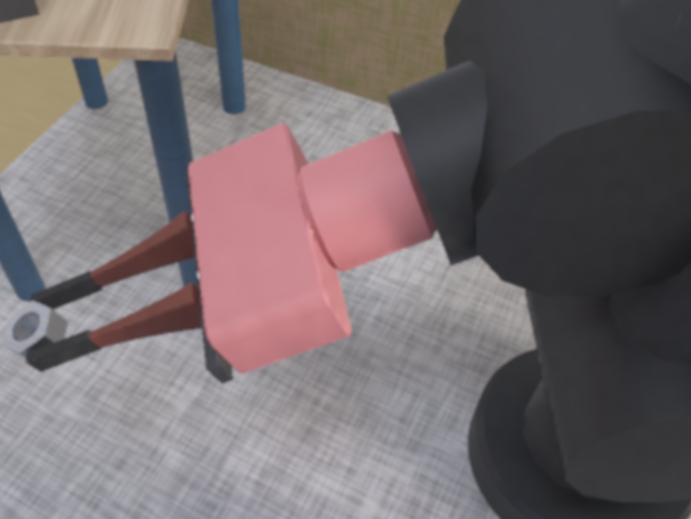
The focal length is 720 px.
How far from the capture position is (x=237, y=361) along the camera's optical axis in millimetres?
295

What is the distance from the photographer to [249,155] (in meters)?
0.331

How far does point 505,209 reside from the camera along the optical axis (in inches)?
10.43

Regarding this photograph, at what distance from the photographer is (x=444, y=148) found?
27.4cm

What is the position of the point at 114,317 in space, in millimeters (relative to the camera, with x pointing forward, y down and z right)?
(515, 42, -170)

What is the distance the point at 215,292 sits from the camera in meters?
0.292

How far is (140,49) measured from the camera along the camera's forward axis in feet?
1.074

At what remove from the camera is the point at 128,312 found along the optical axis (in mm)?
518

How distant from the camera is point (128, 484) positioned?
439 millimetres

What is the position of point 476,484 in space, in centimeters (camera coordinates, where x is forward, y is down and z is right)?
(45.4, 14.1, 8.1)

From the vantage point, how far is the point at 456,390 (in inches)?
19.45
